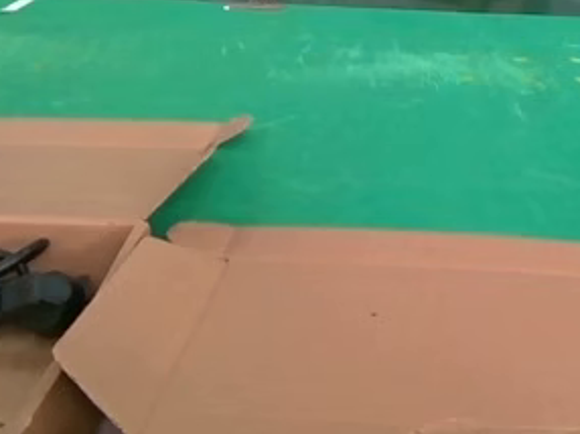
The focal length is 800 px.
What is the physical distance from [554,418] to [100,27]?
2.446ft

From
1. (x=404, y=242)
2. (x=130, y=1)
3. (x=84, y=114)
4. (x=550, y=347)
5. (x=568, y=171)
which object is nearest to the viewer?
(x=550, y=347)

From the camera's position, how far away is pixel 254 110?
701mm

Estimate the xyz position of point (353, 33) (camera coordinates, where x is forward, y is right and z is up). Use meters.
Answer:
(0.878, 0.072, 0.204)

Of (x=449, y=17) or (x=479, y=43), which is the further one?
(x=449, y=17)

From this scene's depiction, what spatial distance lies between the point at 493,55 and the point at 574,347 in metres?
0.495

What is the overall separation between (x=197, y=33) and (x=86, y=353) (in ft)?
1.979

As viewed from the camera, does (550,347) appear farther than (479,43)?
No

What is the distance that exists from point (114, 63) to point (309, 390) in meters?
0.550

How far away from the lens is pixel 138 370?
0.357 metres

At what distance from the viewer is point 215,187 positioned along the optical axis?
58.3cm

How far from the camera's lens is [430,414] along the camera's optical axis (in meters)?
0.329

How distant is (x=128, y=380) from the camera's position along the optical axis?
349 mm

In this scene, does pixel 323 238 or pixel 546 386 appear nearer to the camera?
pixel 546 386

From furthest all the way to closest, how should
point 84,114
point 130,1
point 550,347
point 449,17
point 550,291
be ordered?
point 130,1
point 449,17
point 84,114
point 550,291
point 550,347

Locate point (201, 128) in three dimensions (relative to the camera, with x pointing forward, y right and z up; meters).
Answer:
(0.665, -0.070, 0.072)

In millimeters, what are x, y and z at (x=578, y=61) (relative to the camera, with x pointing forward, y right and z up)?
(768, 290, 156)

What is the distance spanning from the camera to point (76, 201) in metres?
0.510

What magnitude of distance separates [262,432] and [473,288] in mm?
159

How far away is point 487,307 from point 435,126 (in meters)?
0.275

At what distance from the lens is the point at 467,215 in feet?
1.730

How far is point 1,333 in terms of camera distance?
0.467 m

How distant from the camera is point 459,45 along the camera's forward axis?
32.68 inches
